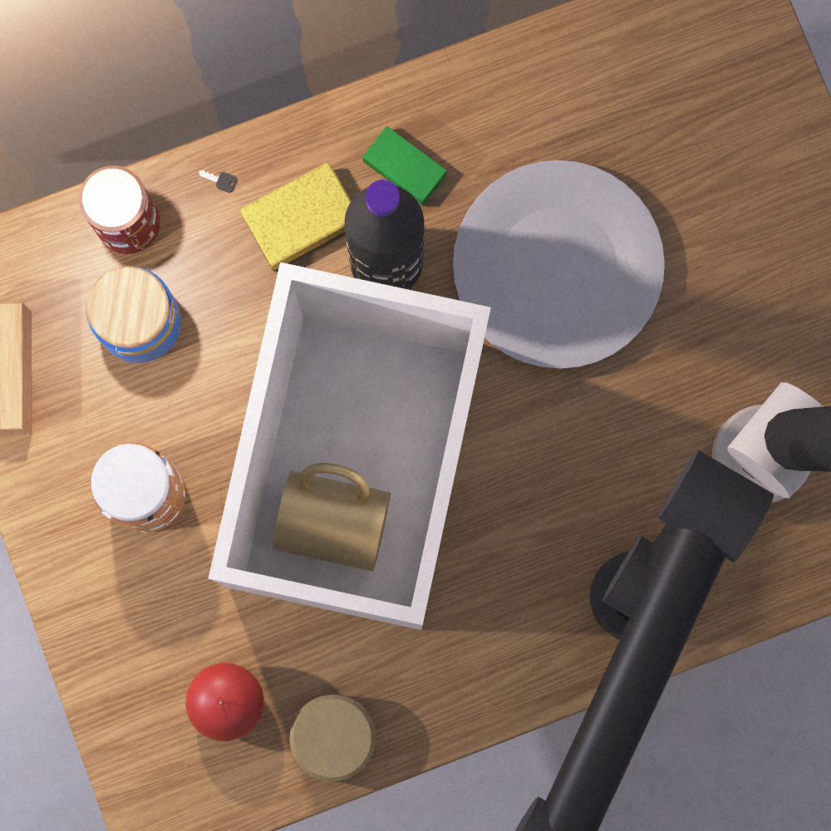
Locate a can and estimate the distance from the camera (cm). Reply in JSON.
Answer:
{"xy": [332, 737], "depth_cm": 210.6}

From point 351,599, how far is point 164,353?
0.39m

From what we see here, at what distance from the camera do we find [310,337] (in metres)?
2.19

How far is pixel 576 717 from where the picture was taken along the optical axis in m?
2.77

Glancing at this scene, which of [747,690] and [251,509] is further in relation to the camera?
[747,690]

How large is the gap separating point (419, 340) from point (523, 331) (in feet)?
0.36

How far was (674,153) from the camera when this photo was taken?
2.21 meters

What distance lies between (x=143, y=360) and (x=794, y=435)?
0.68 meters

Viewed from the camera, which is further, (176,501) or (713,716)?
(713,716)

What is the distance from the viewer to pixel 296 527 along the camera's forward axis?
82.12 inches

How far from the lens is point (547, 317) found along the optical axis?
7.182ft

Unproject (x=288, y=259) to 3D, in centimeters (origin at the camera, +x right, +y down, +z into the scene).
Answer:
(-13.0, -16.0, 217.9)

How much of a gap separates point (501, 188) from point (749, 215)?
0.854 ft

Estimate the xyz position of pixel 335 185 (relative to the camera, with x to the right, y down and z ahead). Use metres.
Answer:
(-0.082, -0.235, 2.173)

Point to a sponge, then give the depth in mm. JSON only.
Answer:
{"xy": [298, 216], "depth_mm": 2169}

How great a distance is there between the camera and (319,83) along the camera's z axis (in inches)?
100.22

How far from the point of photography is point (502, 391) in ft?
7.16

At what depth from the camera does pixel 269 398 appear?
6.599 feet
